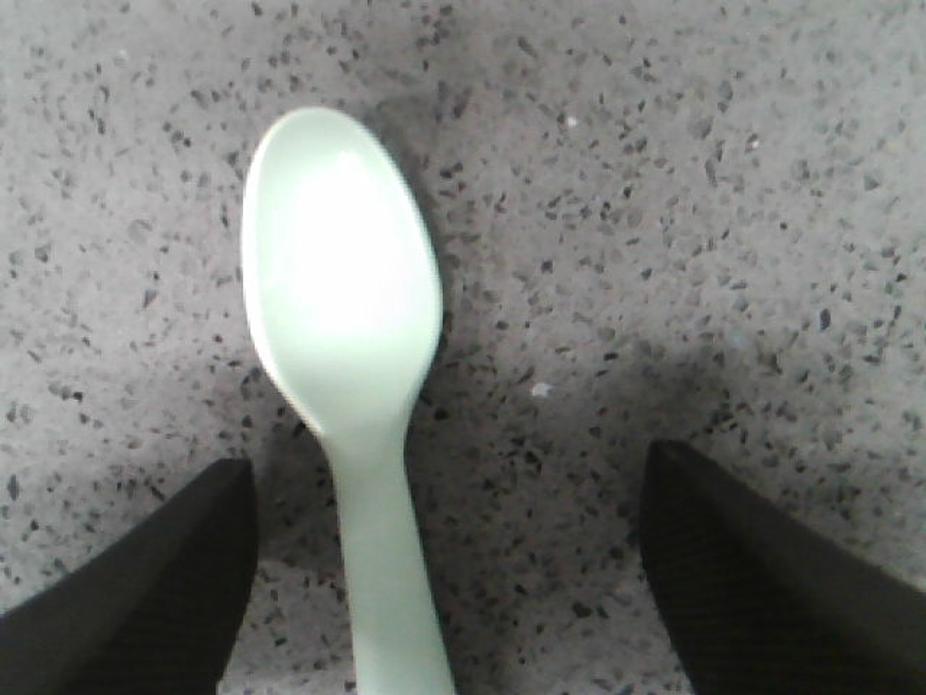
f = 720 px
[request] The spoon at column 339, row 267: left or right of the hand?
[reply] Left.
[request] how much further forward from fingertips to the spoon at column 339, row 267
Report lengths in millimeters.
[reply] About 12 mm.
